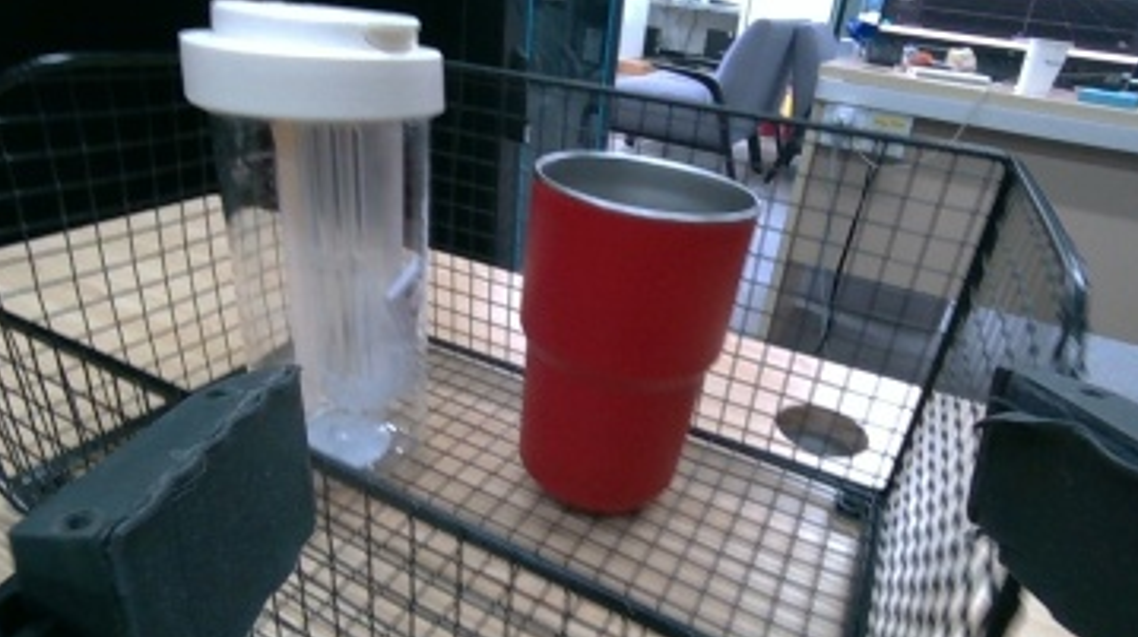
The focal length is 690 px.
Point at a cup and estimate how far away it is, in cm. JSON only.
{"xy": [632, 331], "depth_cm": 24.1}
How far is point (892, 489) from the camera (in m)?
0.303
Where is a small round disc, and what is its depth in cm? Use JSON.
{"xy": [819, 429], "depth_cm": 37.9}
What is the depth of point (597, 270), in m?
0.233
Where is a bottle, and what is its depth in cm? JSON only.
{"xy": [328, 264], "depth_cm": 24.0}
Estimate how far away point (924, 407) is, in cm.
29.5
